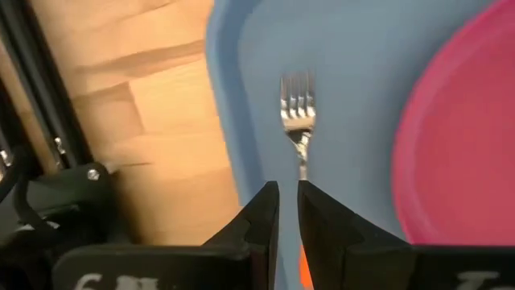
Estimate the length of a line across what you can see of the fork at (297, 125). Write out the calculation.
Real size ~ 2.6 cm
Edge pixels: (283, 125), (314, 125)
Size in pixels = 314 - 283 = 31 px
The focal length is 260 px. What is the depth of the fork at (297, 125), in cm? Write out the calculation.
Depth = focal length * real size / size in pixels = 260 * 2.6 / 31 = 21.8 cm
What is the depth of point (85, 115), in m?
0.236
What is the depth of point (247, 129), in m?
0.221
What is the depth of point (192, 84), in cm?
22.4
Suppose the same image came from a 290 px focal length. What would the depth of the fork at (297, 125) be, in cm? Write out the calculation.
Depth = focal length * real size / size in pixels = 290 * 2.6 / 31 = 24.3 cm
